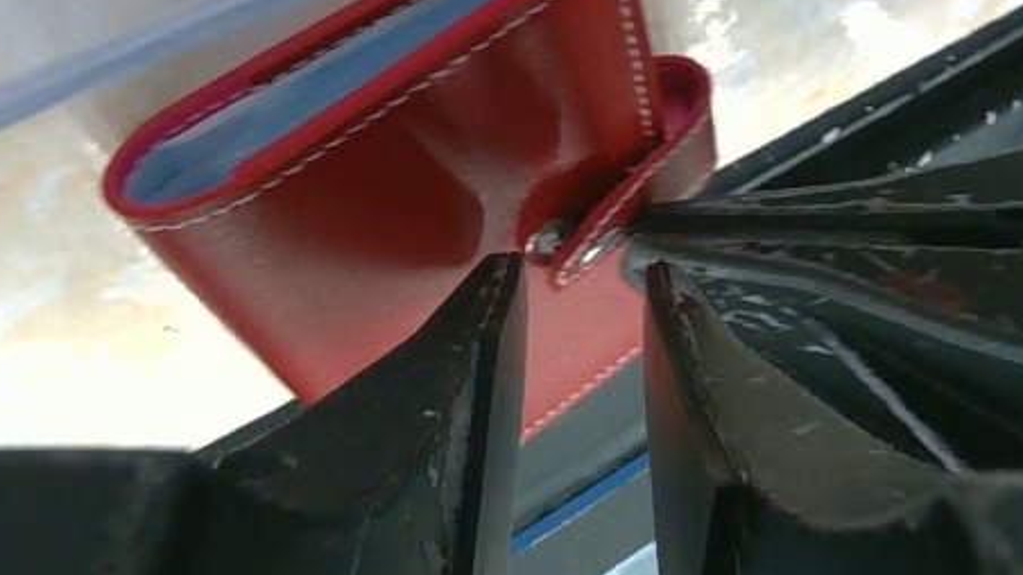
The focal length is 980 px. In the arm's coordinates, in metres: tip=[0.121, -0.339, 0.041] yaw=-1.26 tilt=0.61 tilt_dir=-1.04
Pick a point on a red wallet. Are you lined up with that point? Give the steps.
Red wallet: pixel (465, 125)
Where the gripper would land if lowered vertically: (535, 240)
Gap right in the image ≈ -0.011 m
Gap up in the image ≈ 0.029 m
Image right, in the arm's axes = (cos(yaw), sin(yaw)) = (cos(-1.26), sin(-1.26)) = (0.306, -0.952)
Image up, in the arm's axes = (-sin(yaw), cos(yaw)) = (0.952, 0.306)
Move = gap right × image right + gap up × image up = -0.011 × (0.306, -0.952) + 0.029 × (0.952, 0.306) = (0.024, 0.019) m
Goal = tip + move = (0.121, -0.339) + (0.024, 0.019) = (0.145, -0.320) m
Length of the move = √(0.024² + 0.019²) = 0.031 m
Lined up (within 0.02 m)? 0.031 ≥ 0.02, so no
